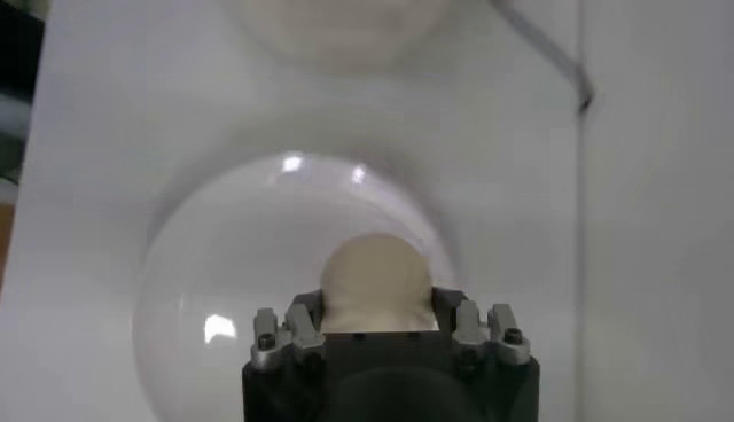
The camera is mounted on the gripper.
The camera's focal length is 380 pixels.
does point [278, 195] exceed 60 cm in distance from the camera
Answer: no
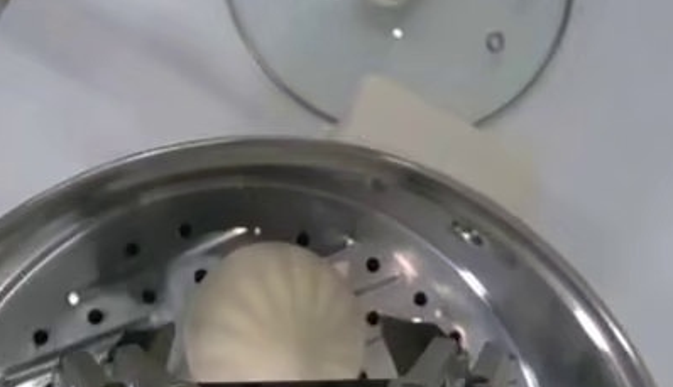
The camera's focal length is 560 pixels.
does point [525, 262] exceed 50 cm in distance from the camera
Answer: no
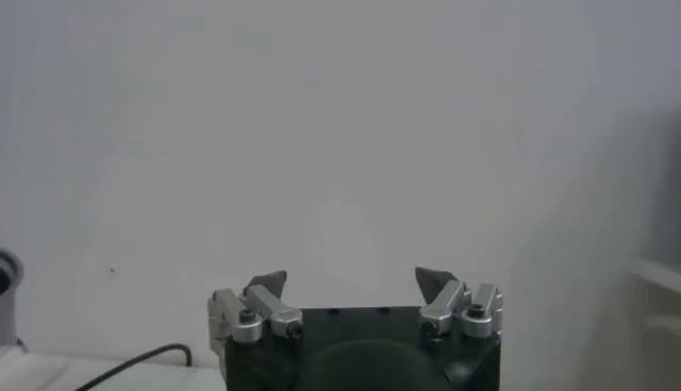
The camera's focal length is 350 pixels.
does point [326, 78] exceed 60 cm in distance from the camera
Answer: no
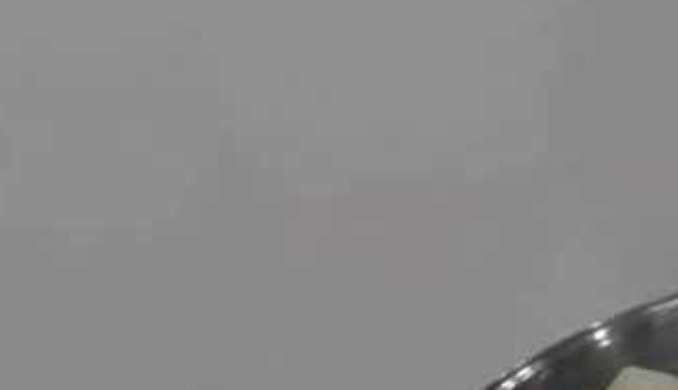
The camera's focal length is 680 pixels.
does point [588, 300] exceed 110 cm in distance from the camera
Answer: no
